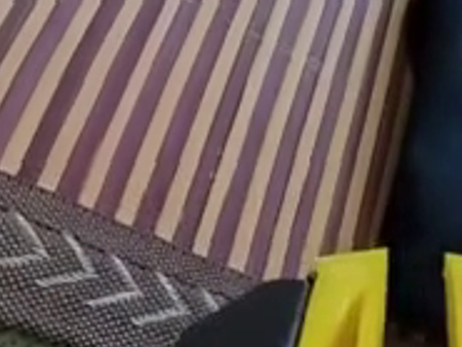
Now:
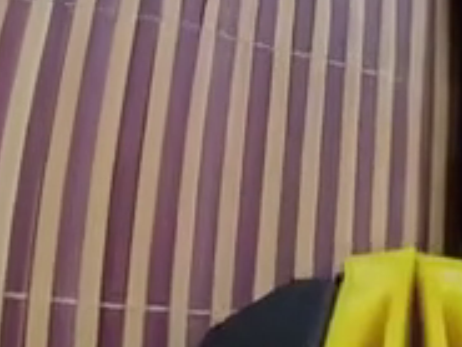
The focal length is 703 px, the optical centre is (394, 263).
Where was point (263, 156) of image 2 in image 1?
out of view
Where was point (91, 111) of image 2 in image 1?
out of view
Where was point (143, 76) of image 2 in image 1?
out of view
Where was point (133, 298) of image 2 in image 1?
out of view
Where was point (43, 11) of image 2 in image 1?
out of view
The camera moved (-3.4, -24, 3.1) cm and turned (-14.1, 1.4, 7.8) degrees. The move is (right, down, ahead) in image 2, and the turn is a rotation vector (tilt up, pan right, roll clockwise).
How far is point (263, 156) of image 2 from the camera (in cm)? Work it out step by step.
In image 1: out of view, so can't triangulate
Depth: about 21.8 cm
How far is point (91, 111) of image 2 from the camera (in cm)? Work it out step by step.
In image 1: out of view, so can't triangulate
Depth: about 19.3 cm
